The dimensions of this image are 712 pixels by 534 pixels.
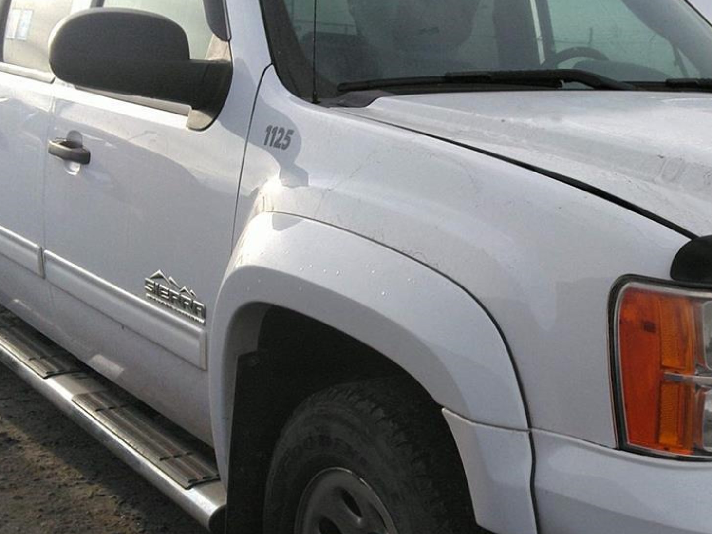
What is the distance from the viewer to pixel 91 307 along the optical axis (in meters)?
3.55

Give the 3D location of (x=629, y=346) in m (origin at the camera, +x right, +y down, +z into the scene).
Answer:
(0.41, 0.12, 1.70)

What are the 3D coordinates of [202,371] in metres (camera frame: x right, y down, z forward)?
(-0.37, 0.26, 2.85)

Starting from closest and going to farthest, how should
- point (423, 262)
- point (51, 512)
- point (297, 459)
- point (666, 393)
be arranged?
point (666, 393)
point (423, 262)
point (297, 459)
point (51, 512)

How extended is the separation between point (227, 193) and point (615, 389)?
1.27 metres

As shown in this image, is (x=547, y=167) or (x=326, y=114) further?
(x=326, y=114)

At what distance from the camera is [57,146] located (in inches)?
144

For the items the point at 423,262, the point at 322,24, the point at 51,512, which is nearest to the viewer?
the point at 423,262

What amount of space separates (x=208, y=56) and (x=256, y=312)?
31.7 inches

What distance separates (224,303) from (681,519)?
49.4 inches

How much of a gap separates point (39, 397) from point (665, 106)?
3.47 metres

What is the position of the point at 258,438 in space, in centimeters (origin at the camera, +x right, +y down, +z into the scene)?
(-22, 39, 264)

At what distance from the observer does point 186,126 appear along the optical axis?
2.95 metres

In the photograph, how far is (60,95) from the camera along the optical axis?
375 cm

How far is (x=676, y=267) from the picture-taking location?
1.64 metres

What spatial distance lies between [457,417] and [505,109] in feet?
2.57

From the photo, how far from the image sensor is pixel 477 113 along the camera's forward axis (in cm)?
236

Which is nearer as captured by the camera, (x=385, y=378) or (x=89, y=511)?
(x=385, y=378)

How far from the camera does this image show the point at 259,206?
101 inches

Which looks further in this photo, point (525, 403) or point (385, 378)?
point (385, 378)

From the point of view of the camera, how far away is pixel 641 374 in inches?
66.4

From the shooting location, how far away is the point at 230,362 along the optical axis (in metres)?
2.61

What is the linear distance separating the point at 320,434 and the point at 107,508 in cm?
185
